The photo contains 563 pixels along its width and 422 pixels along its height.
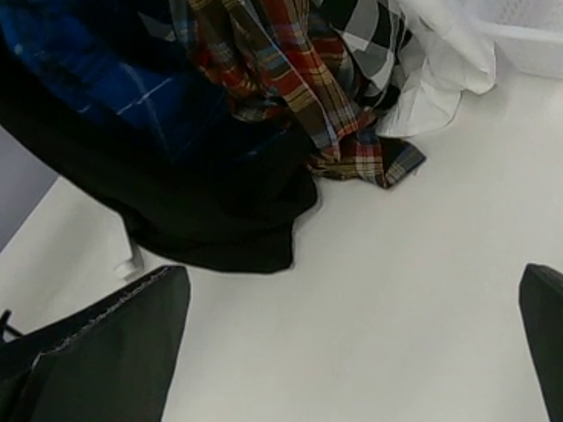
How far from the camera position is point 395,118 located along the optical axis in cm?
66.7

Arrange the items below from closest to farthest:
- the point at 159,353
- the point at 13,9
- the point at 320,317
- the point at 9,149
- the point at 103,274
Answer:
1. the point at 159,353
2. the point at 13,9
3. the point at 320,317
4. the point at 103,274
5. the point at 9,149

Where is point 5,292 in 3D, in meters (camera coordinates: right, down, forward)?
(-0.367, 0.109, 0.855)

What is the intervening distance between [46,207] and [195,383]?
0.42 metres

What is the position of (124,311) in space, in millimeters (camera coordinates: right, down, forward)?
(-28, 18, 114)

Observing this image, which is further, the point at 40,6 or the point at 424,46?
the point at 424,46

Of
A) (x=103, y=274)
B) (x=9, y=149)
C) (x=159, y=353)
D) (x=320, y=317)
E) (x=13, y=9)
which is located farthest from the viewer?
(x=9, y=149)

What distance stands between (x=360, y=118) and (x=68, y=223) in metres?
0.47

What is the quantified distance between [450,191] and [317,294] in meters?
0.18

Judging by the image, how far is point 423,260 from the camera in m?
0.59

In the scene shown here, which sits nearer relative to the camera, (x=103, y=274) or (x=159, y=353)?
(x=159, y=353)

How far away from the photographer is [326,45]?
1.745 ft

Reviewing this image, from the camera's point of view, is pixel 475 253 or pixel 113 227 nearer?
pixel 475 253

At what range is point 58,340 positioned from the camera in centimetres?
9.9

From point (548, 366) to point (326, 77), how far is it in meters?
0.44

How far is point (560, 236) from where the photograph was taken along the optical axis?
0.54 m

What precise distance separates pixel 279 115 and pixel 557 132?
297mm

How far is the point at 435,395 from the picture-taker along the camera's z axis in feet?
1.70

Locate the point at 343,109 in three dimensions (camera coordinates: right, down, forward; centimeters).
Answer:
(6.1, -9.9, 58.0)

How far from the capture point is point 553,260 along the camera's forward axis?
20.77 inches

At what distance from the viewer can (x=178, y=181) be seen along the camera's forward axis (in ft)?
1.98

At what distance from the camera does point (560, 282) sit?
117 mm

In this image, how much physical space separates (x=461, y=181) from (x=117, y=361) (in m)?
0.56
